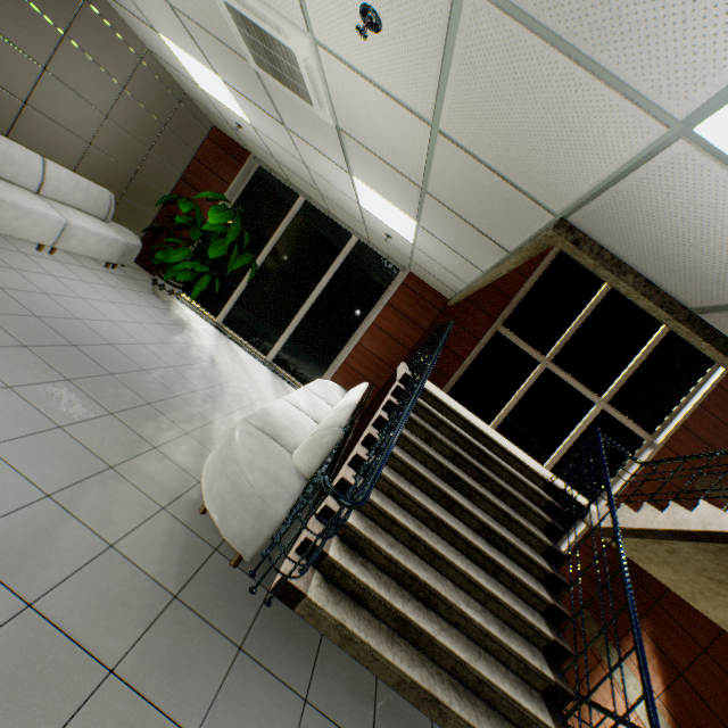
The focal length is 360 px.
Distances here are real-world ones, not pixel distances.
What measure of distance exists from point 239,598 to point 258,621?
0.20 metres

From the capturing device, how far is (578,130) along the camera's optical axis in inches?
64.7

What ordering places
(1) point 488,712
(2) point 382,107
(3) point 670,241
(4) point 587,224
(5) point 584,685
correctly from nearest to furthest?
(3) point 670,241 → (4) point 587,224 → (2) point 382,107 → (1) point 488,712 → (5) point 584,685

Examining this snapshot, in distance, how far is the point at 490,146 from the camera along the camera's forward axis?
2154mm

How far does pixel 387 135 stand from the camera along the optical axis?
2898 millimetres

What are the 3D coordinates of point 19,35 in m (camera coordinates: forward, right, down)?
(4.25, -4.01, -3.83)

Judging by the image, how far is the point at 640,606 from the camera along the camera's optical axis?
257 inches

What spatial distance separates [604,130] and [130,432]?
12.6ft

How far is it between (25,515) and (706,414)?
987 centimetres

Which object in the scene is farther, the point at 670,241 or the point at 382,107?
the point at 382,107

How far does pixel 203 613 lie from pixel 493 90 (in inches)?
131

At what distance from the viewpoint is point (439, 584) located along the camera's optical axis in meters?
3.27

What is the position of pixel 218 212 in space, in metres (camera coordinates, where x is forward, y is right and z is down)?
(6.13, -2.44, -2.56)

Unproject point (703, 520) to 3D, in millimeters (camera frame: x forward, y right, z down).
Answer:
(3779, 3525, 1624)

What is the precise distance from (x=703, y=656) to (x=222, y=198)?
10.5 metres

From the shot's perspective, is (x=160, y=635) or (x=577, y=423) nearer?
(x=160, y=635)

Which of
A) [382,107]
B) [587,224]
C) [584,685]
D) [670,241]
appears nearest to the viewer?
[670,241]

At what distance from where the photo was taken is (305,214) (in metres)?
7.62

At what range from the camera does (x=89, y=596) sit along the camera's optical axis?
192cm

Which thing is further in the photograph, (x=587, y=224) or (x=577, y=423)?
(x=577, y=423)

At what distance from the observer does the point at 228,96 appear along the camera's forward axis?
4.89 metres

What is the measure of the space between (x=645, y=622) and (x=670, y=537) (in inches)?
141

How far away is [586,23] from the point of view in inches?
48.8
